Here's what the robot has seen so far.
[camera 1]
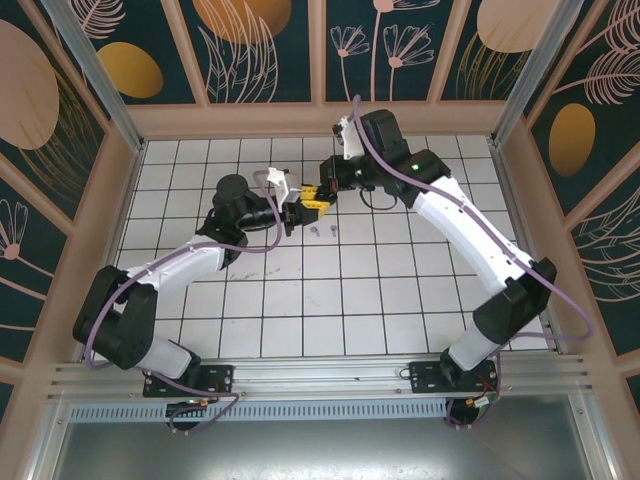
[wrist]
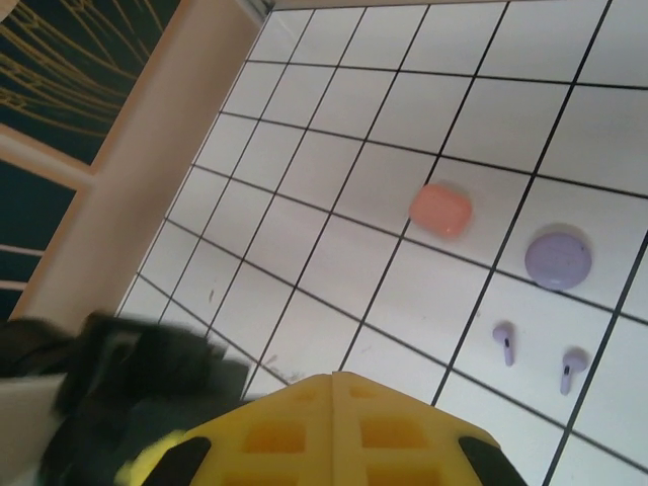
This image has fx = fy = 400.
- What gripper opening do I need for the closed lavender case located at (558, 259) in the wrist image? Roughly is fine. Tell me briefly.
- Roughly 2 inches.
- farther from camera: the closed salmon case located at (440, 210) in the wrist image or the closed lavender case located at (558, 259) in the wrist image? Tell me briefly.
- I think the closed salmon case.
